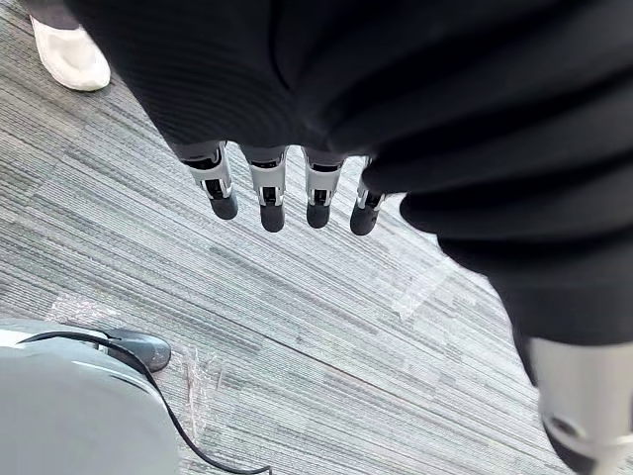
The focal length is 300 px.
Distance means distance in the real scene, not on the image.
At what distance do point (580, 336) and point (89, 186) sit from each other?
25.03 inches

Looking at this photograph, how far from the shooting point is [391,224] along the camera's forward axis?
0.726 m

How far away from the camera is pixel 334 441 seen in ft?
2.014

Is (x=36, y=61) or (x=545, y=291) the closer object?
(x=545, y=291)

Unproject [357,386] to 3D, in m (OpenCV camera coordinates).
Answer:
(0.073, 0.299, 0.648)

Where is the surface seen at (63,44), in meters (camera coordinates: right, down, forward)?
(-0.414, -0.325, 0.471)

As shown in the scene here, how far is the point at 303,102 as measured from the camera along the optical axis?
0.061 metres

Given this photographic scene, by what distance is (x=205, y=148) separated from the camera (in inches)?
4.03

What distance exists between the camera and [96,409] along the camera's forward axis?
0.177 meters

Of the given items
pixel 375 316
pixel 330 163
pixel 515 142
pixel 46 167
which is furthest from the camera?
pixel 375 316

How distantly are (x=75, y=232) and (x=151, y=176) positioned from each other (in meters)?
0.147

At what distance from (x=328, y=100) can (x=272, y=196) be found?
0.116 metres

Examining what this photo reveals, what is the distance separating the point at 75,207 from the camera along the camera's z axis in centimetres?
49.1

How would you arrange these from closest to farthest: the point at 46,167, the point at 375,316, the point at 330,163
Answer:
the point at 330,163 < the point at 46,167 < the point at 375,316

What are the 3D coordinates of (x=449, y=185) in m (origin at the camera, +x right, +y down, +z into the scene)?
(0.027, -0.013, 0.064)

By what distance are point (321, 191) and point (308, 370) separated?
524 mm

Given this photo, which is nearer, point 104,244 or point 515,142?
point 515,142

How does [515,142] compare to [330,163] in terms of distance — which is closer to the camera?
[515,142]

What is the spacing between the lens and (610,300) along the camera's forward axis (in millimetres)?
57

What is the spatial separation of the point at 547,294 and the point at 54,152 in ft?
2.188

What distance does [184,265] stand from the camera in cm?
53.9

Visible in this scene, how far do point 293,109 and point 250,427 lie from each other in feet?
2.021

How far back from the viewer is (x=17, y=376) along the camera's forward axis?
14.8 cm
